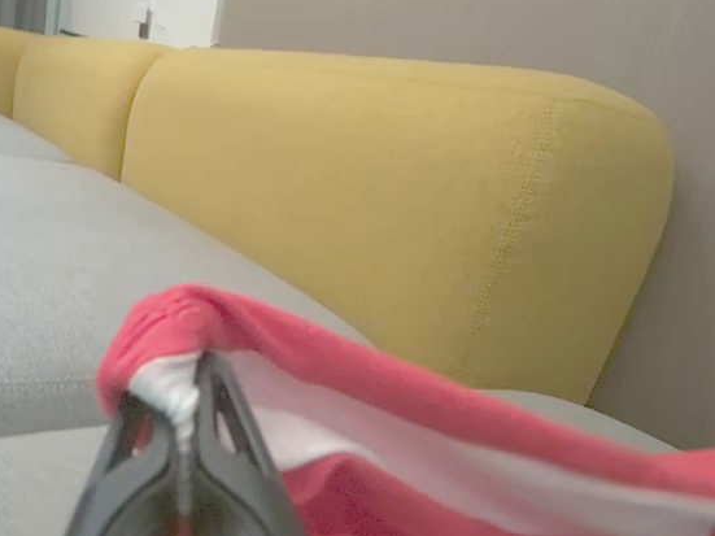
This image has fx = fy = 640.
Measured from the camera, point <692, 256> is 0.944 metres away.
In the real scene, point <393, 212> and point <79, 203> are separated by 0.511 metres, point to point.
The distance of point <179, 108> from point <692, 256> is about 0.931 metres.
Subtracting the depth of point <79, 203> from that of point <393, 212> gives -0.131 metres.
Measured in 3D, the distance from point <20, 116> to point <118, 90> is 0.936 metres.
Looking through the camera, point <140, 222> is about 0.985 metres away.
